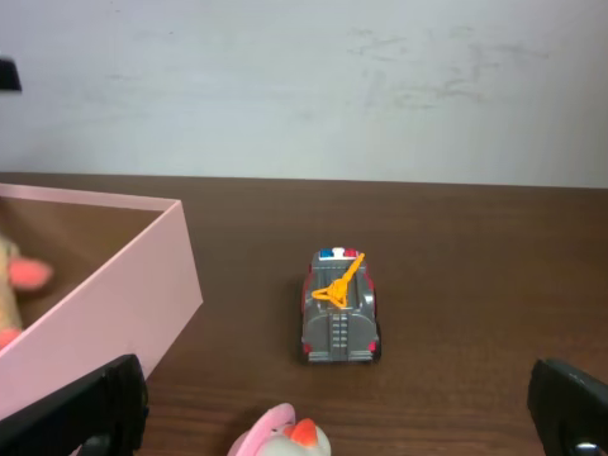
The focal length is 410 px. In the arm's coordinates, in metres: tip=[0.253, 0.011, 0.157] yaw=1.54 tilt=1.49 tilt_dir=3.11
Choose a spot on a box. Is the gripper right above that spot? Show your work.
Box: pixel (119, 302)
Going straight down, the gripper lands: below the image
Gap right in the image ≈ -0.141 m
Gap up in the image ≈ 0.136 m
Image right, in the arm's axes = (cos(yaw), sin(yaw)) = (cos(1.54), sin(1.54)) = (0.031, 1.000)
Image up, in the arm's axes = (-sin(yaw), cos(yaw)) = (-1.000, 0.031)
Move = gap right × image right + gap up × image up = -0.141 × (0.031, 1.000) + 0.136 × (-1.000, 0.031) = (-0.140, -0.137) m
Goal = tip + move = (0.253, 0.011) + (-0.140, -0.137) = (0.113, -0.126) m
Distance to move = √((-0.140)² + (-0.137)²) = 0.196 m
Lined up (within 0.02 m)? 0.196 ≥ 0.02, so no
